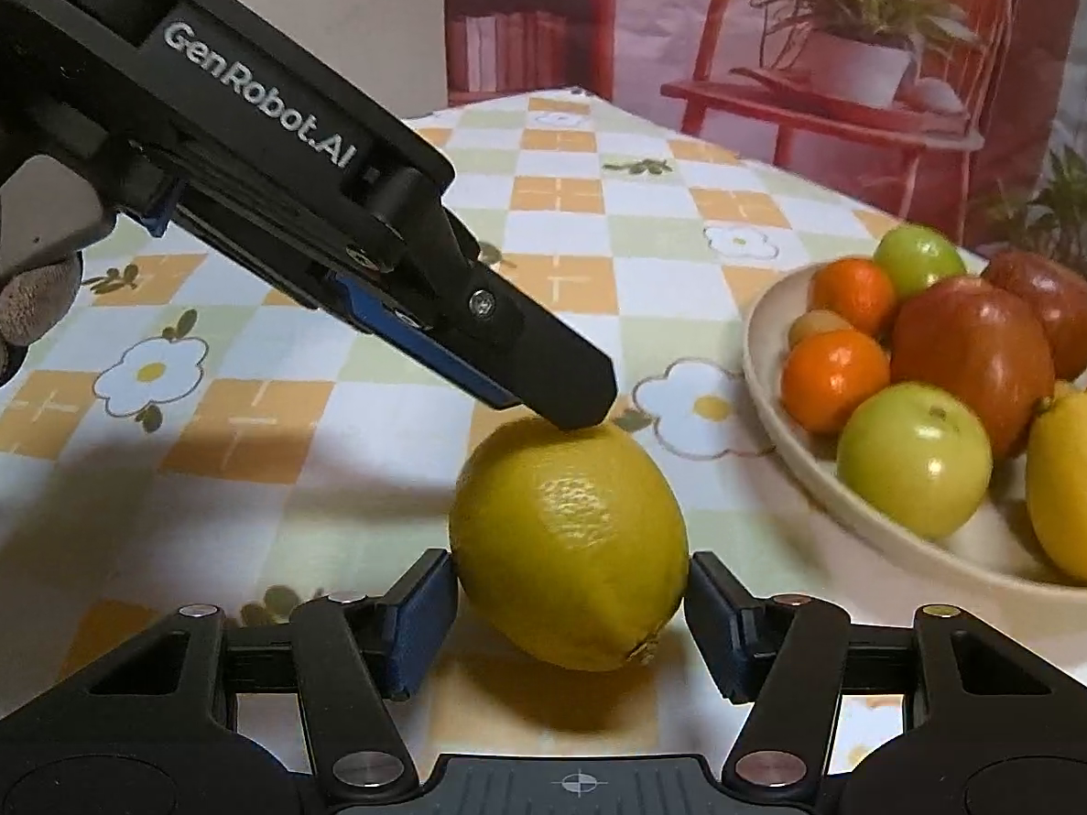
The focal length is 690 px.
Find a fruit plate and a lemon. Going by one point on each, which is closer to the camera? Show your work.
Fruit plate: pixel (996, 551), depth ~ 18.6 cm
Lemon: pixel (569, 547), depth ~ 11.6 cm
Compare the depths: 11.6 < 18.6
Closer to the camera: lemon
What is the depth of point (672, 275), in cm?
32.2
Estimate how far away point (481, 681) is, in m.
0.160
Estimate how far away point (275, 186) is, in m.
0.084
